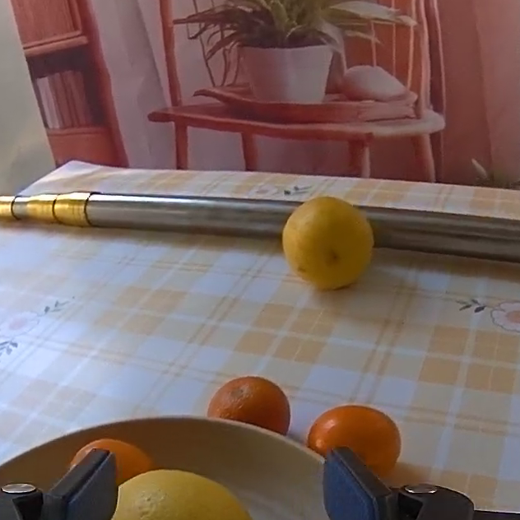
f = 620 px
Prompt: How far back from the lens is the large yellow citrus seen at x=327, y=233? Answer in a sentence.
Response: Its depth is about 354 mm.

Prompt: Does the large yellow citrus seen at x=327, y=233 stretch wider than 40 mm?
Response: Yes

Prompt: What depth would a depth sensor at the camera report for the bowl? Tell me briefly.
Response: 243 mm or so.

